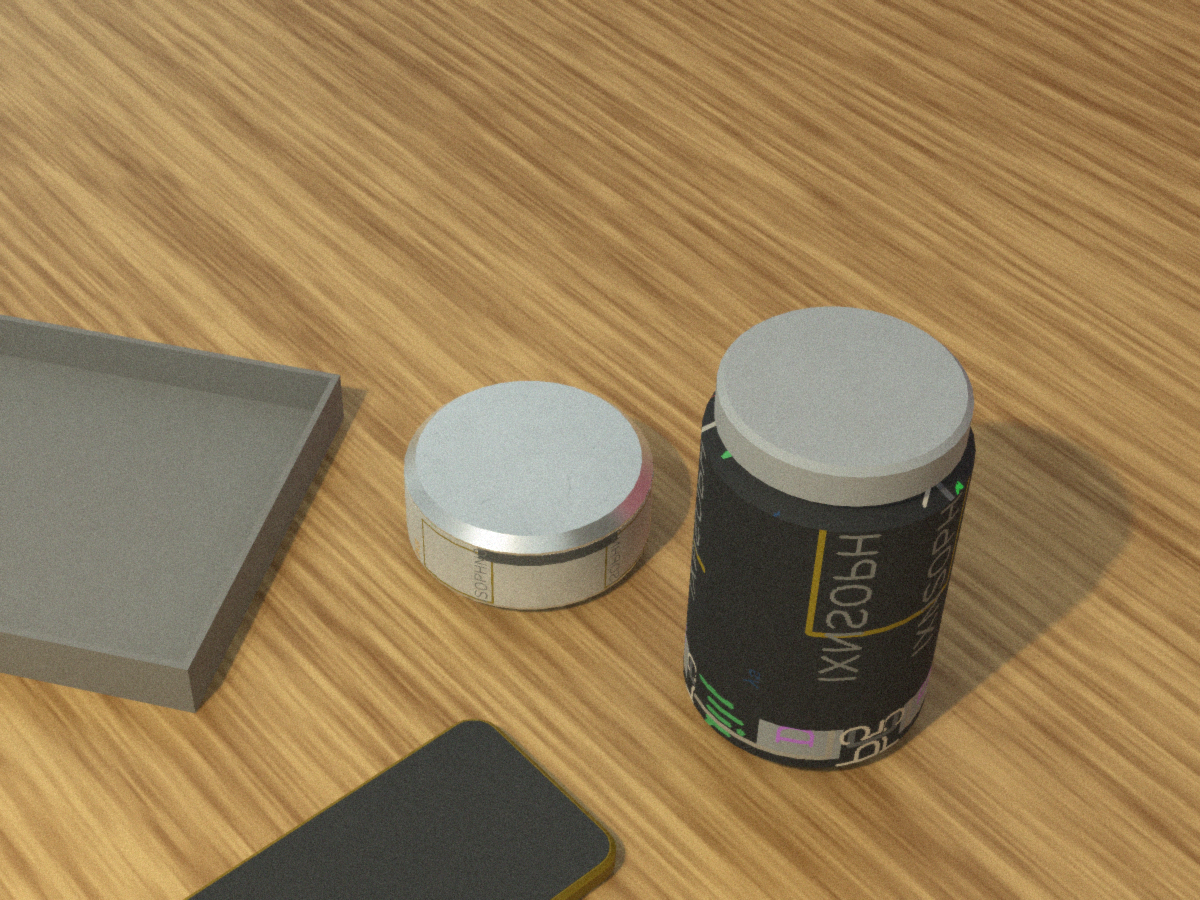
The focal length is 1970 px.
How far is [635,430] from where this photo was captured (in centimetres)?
67.9

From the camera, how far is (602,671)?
644mm

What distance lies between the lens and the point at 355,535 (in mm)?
687

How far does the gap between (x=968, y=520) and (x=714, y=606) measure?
0.493ft

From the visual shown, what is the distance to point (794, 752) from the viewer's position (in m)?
0.605

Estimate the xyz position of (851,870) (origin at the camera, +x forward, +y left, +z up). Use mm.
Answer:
(589, -75, -126)

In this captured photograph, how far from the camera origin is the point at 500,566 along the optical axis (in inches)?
25.38

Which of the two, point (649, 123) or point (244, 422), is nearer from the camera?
point (244, 422)

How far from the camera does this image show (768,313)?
78.2cm

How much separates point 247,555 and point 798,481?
208mm

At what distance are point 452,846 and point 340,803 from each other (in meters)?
0.038

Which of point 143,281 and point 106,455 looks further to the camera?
point 143,281

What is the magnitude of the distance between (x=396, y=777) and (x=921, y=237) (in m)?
0.351

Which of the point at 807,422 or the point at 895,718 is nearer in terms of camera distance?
the point at 807,422

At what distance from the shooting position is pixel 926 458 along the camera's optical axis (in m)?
0.533

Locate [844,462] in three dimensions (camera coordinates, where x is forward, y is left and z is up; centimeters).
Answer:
(53.0, -6.6, -0.3)

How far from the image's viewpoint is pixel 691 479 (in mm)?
711
